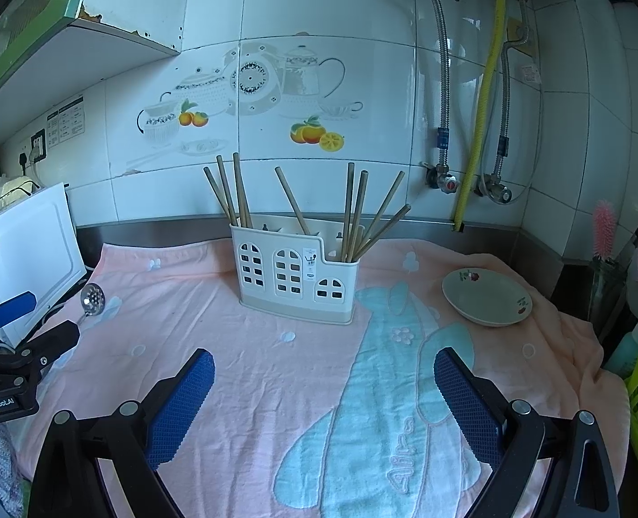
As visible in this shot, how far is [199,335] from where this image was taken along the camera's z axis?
0.376 meters

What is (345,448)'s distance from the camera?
0.765ft

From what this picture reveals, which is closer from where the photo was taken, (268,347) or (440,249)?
(268,347)

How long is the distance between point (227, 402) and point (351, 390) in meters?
0.151

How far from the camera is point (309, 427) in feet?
0.843

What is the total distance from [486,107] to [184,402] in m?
0.571

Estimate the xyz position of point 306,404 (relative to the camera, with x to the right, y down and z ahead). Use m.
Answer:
(-0.015, 0.167, 0.284)

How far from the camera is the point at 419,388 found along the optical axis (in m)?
0.300

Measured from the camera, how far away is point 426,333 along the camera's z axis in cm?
39.6

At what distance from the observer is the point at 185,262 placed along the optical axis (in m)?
0.522

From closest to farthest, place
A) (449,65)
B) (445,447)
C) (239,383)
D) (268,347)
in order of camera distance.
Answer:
(445,447), (239,383), (268,347), (449,65)

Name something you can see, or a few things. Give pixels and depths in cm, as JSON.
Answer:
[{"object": "shallow ceramic dish", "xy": [486, 303], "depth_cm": 44.2}, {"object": "metal slotted spoon", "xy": [92, 299], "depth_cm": 39.1}, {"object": "white utensil holder", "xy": [294, 281], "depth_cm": 39.9}]

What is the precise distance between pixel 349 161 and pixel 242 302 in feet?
1.055

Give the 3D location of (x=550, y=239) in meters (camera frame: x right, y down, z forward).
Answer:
(0.506, -0.053, 0.441)

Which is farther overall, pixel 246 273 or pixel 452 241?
pixel 452 241

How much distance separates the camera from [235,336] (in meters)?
0.383

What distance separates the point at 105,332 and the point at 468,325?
24.46 inches

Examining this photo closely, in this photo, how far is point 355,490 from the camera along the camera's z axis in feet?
0.621
